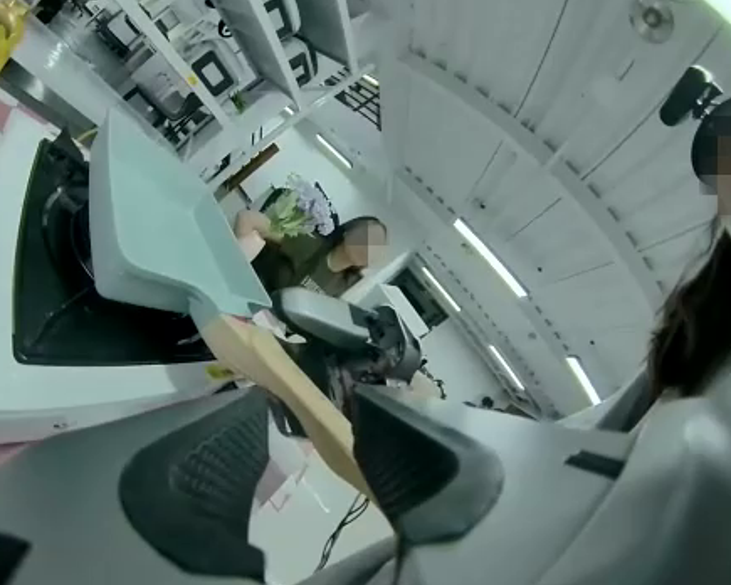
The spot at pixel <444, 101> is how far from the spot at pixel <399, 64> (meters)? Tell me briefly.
Roughly 0.60 meters.
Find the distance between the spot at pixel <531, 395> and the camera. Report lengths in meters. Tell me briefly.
The depth is 4.87 meters.
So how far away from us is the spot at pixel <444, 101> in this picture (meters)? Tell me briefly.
2.22 meters or so.
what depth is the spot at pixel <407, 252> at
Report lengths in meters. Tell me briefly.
It's 5.24 meters away.
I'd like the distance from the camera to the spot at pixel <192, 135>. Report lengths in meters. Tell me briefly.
I'd estimate 1.27 meters.
